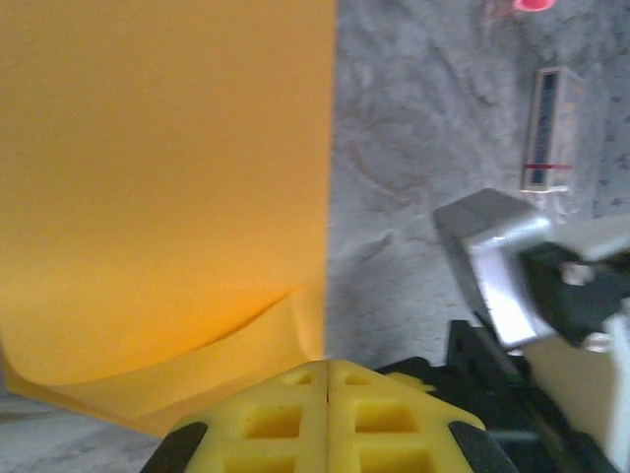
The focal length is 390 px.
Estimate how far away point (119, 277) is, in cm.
9.7
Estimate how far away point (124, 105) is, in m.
0.092
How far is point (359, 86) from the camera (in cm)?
14.9
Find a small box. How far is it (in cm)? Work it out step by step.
Position in the image: (558, 94)
Endpoints: (545, 192), (562, 67)
Size in the image = sqrt((562 - 545)^2 + (192 - 67)^2) = 126 px
Physical size ≈ 8.8 cm
Distance from the camera = focal length * physical size / size in the image = 390 * 8.8 / 126 = 27.2 cm
